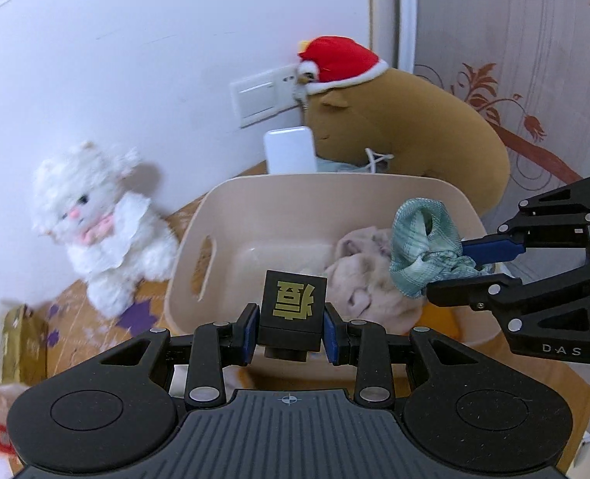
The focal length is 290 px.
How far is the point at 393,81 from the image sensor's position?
16.58 inches

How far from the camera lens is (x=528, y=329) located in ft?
0.284

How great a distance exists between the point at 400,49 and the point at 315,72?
33.1 centimetres

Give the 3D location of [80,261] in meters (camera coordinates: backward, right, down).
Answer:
(-0.286, -0.266, 0.027)

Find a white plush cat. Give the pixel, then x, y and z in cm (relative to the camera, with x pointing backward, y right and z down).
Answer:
(98, 232), at (-28.7, -23.5, -0.9)

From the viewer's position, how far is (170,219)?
0.473 metres

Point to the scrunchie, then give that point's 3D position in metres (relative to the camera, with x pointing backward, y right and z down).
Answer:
(423, 243), at (-0.153, 0.073, 0.002)

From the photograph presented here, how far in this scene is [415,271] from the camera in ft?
0.502

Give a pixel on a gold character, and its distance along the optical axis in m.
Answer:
[293, 311], 0.129 m

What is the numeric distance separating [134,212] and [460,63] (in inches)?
28.15

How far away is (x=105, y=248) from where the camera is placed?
0.301 metres

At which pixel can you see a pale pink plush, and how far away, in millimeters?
[365, 274], 260 millimeters

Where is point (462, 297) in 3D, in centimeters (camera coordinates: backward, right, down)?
(-13.7, 9.2, 3.2)

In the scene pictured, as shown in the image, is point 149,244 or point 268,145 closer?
point 149,244

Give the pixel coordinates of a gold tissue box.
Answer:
[20, 344]

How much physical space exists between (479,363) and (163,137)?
0.462 m

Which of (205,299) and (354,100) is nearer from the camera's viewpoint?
(205,299)

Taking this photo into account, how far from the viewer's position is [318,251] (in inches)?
15.40

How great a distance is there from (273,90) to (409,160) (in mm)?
274

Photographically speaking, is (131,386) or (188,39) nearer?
(131,386)

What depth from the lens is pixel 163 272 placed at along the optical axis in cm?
36.1

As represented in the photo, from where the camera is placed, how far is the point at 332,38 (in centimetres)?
42.2

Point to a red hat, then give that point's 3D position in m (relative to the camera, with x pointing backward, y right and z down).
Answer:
[344,60], at (-0.413, 0.084, -0.301)
